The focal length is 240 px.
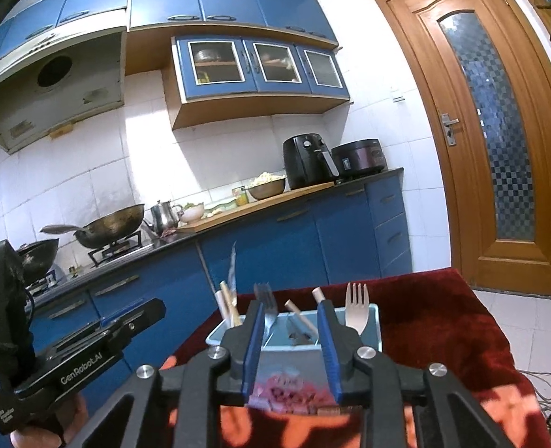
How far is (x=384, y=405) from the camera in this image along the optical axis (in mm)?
49

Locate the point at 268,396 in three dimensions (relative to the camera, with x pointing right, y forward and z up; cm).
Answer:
(-1.0, 22.7, -19.6)

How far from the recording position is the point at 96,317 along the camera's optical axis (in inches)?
20.84

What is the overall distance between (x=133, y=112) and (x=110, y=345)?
51.44 inches

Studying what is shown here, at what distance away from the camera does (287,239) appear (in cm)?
89.0

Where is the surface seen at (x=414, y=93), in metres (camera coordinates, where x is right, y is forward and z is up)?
(0.770, 1.076, 0.770)

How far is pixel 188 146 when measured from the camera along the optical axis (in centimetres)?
118.9

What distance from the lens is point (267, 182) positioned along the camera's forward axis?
107.5cm

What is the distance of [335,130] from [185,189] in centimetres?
111.8

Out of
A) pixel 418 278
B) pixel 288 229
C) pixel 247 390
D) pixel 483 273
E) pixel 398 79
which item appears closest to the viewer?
pixel 247 390

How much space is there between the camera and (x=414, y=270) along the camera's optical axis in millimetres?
1421

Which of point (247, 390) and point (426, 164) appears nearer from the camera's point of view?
point (247, 390)

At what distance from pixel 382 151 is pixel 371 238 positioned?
560 mm

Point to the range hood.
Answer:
(47, 90)

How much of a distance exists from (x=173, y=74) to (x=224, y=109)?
0.33 metres

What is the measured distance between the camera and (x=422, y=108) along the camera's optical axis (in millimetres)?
1069

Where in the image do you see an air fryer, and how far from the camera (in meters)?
(308, 161), 1.193 meters

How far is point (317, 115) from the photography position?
65.07 inches

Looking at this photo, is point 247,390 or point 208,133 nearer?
point 247,390
